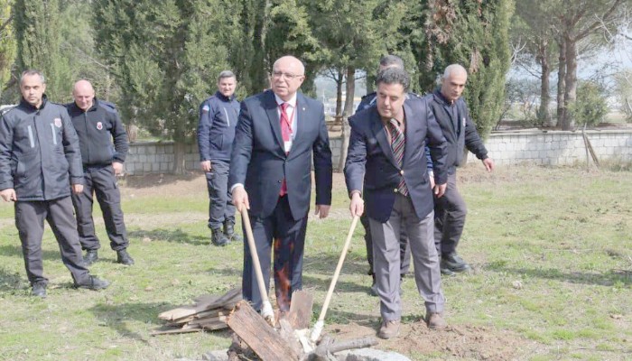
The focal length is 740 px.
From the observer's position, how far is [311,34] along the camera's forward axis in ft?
53.0

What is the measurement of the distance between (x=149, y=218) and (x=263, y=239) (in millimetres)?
7129

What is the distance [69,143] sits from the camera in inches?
277

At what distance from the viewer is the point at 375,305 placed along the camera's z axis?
6414 millimetres

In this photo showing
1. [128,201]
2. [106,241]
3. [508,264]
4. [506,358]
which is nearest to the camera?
[506,358]

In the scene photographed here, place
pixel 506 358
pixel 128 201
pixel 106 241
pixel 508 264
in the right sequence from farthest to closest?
pixel 128 201 → pixel 106 241 → pixel 508 264 → pixel 506 358

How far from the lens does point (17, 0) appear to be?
61.3ft

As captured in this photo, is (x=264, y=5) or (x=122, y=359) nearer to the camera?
(x=122, y=359)

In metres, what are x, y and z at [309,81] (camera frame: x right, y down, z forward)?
(-0.17, -2.44, 18.17)

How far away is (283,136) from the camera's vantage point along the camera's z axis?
5465mm

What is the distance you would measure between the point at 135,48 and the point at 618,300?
11.9 metres

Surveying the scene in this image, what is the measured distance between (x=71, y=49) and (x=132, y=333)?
22218 mm

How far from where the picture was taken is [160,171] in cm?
1720

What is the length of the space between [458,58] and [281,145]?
11.8 metres

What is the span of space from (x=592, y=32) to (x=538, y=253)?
62.2 feet

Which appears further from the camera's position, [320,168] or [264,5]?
[264,5]

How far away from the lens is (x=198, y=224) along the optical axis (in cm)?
1145

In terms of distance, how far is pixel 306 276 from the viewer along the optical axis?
25.0 ft

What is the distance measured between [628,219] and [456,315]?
5779 mm

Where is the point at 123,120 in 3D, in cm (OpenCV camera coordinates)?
(-436, -136, 1666)

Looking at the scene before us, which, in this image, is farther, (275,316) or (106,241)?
(106,241)

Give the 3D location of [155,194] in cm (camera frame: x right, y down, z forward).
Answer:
(-342, 30, 1570)

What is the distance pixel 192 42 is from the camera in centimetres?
1563
